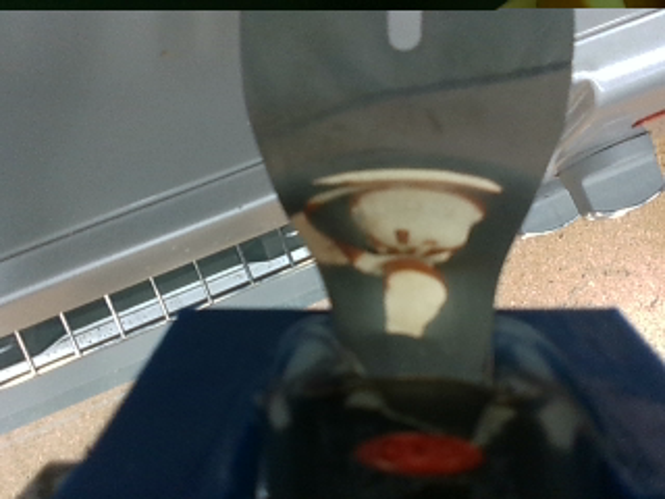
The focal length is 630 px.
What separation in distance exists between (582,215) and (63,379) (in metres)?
0.249

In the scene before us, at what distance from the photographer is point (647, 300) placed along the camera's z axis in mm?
443

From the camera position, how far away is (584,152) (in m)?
0.229

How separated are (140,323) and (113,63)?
14.7 centimetres

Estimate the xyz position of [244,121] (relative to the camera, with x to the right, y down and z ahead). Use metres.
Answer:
(-0.023, -0.030, 0.149)

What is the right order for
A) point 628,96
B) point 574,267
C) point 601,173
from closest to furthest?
point 628,96 < point 601,173 < point 574,267

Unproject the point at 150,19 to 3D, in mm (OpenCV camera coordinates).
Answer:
(-43, -51, 143)

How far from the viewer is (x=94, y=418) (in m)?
0.381

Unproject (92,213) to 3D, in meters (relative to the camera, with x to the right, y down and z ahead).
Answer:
(-0.057, -0.008, 0.145)

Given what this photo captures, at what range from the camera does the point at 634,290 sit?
441mm

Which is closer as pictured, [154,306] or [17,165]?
[17,165]

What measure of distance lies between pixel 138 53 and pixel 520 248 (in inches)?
12.98

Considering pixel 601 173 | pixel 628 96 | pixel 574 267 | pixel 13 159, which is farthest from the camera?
pixel 574 267

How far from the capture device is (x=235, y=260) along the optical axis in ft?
0.903

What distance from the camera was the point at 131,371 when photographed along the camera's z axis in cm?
31.6

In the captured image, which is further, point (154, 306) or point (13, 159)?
point (154, 306)

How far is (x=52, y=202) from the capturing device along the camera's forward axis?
0.469 ft

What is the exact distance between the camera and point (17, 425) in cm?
31.4

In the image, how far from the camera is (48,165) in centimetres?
14.2

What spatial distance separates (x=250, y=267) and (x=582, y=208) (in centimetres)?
13.8

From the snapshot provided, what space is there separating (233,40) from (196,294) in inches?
5.77

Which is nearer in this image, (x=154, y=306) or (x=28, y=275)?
(x=28, y=275)

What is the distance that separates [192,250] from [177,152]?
0.028m
